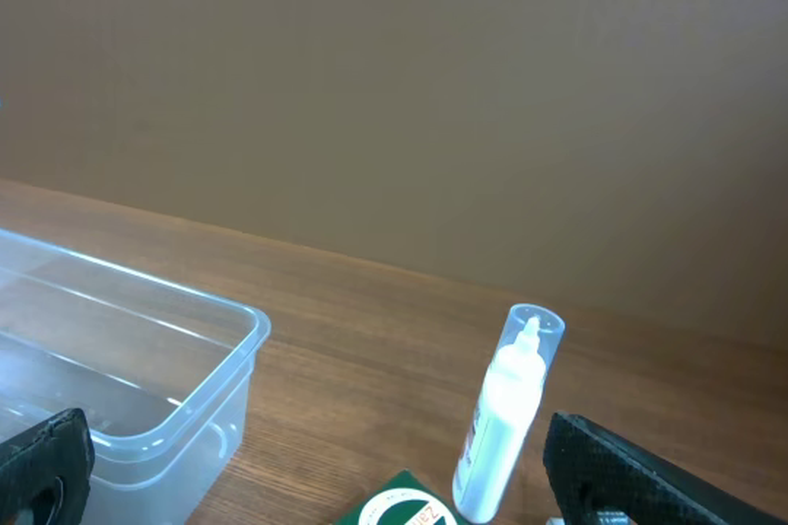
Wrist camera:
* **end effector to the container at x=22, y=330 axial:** 0.263m
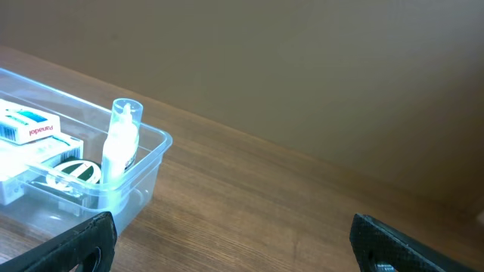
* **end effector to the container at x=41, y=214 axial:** 0.138m
